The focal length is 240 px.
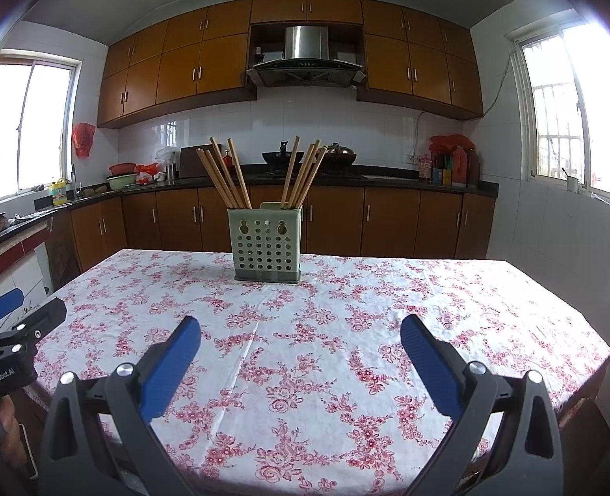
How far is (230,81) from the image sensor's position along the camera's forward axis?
4.813 feet

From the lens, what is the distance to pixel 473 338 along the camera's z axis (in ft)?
0.934

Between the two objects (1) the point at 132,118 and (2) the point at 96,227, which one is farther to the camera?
(1) the point at 132,118

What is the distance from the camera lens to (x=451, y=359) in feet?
0.234

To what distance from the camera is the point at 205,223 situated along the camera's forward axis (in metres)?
1.623

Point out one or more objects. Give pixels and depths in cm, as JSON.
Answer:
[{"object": "holder", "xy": [268, 244], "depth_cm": 44.3}, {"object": "metal hood", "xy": [305, 53], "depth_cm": 144.5}]

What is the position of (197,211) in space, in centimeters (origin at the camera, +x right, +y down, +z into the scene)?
(-76.2, -26.4, 159.2)

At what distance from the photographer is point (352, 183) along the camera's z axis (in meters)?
1.535

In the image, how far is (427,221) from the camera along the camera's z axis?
1600mm

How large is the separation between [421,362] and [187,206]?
177.5 centimetres

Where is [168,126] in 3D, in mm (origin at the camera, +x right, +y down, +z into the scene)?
(-1359, -1217, 1916)

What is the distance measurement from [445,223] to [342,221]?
79.9 centimetres

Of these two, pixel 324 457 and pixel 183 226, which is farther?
pixel 183 226

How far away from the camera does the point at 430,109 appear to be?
174.2 cm

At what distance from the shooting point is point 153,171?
6.396ft

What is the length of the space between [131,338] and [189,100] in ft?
6.723

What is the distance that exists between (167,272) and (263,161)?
1755mm

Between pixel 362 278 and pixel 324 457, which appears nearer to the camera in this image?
pixel 324 457
